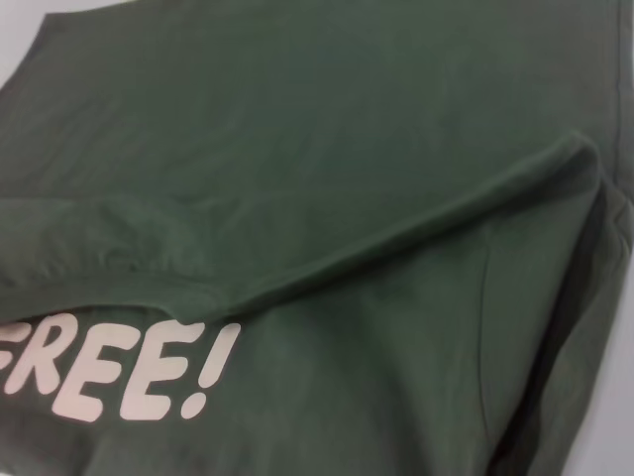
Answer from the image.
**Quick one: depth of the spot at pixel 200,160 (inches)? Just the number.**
15.8

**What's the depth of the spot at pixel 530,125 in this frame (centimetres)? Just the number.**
32.2

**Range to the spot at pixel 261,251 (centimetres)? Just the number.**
32.8

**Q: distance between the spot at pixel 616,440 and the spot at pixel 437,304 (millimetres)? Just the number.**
88

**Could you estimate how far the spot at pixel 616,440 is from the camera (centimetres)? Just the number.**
22.1

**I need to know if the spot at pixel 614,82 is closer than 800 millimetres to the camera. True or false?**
True.

